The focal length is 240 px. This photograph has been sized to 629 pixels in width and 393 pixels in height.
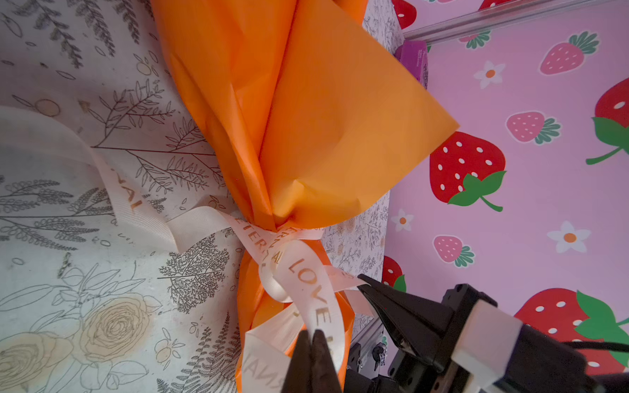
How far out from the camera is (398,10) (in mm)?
619

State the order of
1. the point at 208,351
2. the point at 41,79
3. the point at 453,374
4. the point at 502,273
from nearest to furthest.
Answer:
the point at 41,79 → the point at 453,374 → the point at 208,351 → the point at 502,273

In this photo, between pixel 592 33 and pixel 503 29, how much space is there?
0.512 feet

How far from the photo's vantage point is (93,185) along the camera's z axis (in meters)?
0.14

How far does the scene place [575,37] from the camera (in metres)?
0.53

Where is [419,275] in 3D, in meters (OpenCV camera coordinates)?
(0.295, 0.210, 0.656)

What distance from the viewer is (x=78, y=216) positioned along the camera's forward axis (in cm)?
13.3

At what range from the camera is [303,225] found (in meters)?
0.19

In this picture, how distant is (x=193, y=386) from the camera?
0.20m

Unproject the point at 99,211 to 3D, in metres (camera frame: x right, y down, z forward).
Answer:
(-0.130, 0.008, 0.140)

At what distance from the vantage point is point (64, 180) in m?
0.13

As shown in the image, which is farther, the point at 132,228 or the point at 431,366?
the point at 431,366

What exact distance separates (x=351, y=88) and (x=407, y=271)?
25.24 inches

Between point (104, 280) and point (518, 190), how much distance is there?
73.3 centimetres

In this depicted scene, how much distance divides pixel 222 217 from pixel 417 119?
0.529ft

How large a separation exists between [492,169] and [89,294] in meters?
0.73

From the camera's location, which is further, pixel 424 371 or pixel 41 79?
pixel 424 371

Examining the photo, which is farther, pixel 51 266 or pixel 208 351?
pixel 208 351

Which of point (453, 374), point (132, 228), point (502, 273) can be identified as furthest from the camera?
point (502, 273)

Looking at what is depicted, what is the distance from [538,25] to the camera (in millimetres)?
561

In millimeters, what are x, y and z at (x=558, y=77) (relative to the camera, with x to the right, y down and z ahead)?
(534, -243, 535)

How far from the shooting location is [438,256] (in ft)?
2.08

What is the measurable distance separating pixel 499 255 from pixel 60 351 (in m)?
0.73
